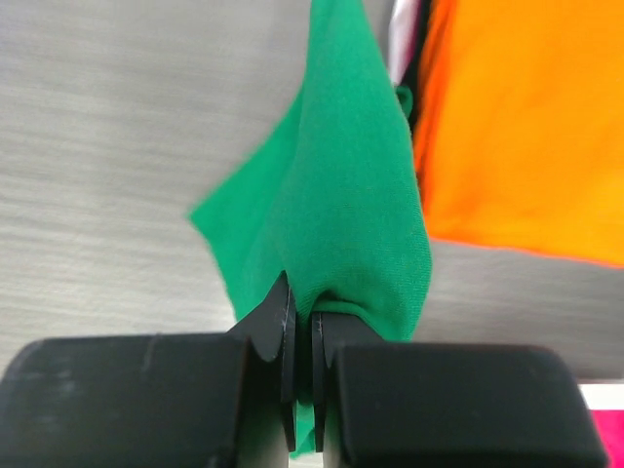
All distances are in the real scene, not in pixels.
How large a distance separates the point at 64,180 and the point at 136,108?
8.7 cm

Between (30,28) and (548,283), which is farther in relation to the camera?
(548,283)

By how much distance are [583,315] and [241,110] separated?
37.7 centimetres

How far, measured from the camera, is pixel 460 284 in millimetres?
357

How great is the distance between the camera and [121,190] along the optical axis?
0.327m

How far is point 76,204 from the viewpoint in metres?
0.325

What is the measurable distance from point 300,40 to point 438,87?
0.485 feet

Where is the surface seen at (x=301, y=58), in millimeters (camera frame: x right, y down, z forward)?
(-10, -153, 331)

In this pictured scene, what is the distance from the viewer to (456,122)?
0.780 feet

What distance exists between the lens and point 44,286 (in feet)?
1.075

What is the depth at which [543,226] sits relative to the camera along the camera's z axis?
0.840 feet

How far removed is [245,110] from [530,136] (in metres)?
0.222

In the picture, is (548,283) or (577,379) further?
(548,283)

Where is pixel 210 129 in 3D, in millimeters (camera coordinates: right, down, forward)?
(-89, -90, 329)

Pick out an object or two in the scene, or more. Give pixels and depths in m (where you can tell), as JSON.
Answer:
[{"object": "orange t-shirt", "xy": [518, 117], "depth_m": 0.243}, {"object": "green t-shirt", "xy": [341, 224]}]

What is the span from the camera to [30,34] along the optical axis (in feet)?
1.026

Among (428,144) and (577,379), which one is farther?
(428,144)

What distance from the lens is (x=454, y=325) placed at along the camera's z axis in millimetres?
359
